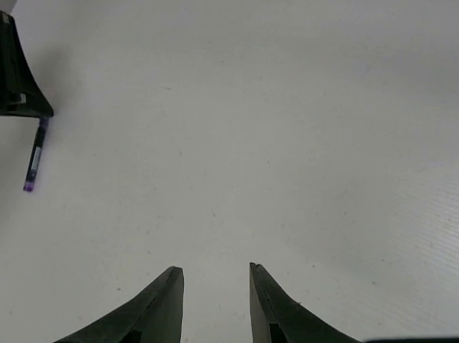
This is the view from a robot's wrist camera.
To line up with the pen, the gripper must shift left.
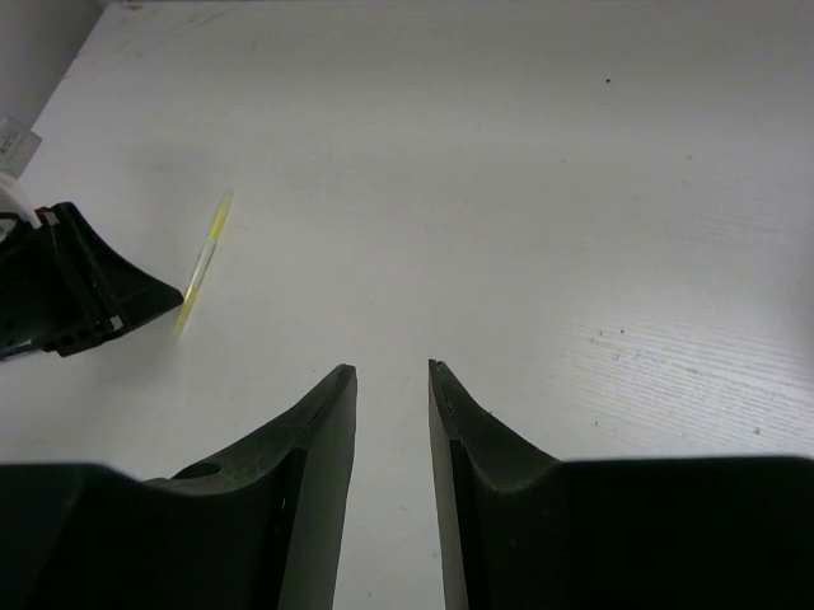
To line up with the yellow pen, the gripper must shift left.
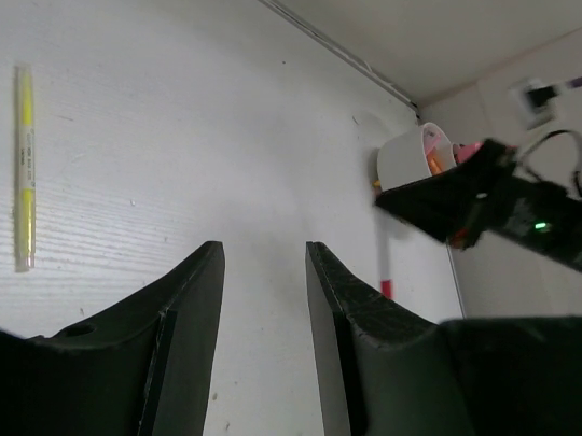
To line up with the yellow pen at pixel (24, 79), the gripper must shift left.
